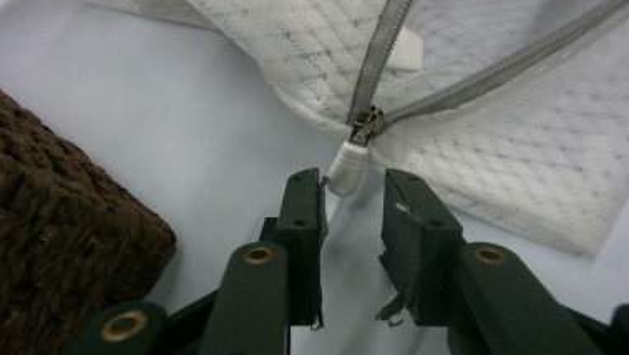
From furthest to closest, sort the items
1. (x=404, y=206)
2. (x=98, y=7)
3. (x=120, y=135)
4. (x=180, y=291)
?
1. (x=98, y=7)
2. (x=120, y=135)
3. (x=180, y=291)
4. (x=404, y=206)

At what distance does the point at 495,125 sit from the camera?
11.9 centimetres

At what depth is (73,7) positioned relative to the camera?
8.03 inches

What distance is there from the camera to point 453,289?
6.9cm

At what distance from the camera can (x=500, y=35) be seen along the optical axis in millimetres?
133

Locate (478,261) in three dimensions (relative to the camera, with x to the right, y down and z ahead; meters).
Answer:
(0.029, 0.015, 0.063)

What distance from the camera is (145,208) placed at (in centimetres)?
13.0

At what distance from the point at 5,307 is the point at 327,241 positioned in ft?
0.272

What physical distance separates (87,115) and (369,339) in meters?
0.155

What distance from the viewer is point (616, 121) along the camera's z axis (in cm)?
11.2

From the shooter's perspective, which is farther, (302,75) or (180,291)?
(180,291)

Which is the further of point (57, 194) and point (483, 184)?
point (483, 184)

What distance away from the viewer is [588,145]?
0.111 m

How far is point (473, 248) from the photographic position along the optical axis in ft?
0.219

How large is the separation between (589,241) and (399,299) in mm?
57

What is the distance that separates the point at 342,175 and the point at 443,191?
34 mm

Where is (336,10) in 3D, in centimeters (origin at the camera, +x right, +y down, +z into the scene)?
(0.6, -4.7, 10.0)

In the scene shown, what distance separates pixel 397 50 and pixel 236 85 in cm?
6.8

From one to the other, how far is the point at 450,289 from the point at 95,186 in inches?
4.22

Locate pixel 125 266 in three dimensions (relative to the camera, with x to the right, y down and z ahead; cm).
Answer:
(-5.6, 2.7, 10.9)

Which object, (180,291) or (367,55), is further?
(180,291)

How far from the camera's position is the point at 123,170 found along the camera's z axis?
149 mm

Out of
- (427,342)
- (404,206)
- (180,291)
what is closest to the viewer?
(404,206)
